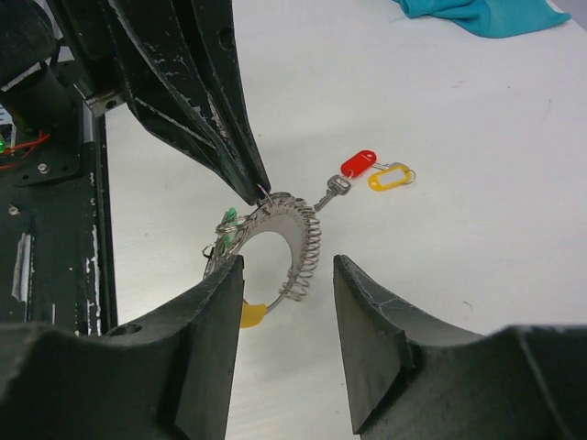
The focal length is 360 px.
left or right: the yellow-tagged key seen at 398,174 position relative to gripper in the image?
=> Right
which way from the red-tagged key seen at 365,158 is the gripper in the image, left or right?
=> Left
